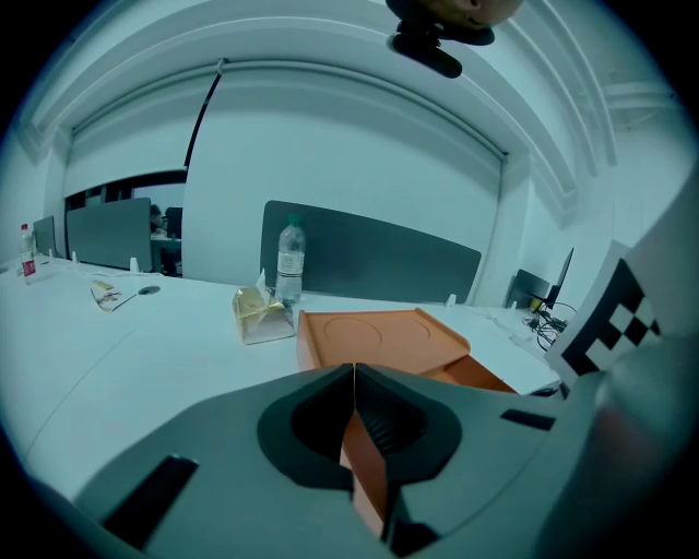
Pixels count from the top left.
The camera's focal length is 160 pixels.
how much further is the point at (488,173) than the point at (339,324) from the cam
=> 514 mm.
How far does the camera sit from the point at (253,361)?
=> 226 mm or so.
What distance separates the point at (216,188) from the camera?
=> It's about 561 mm away.
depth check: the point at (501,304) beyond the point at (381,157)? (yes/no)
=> yes
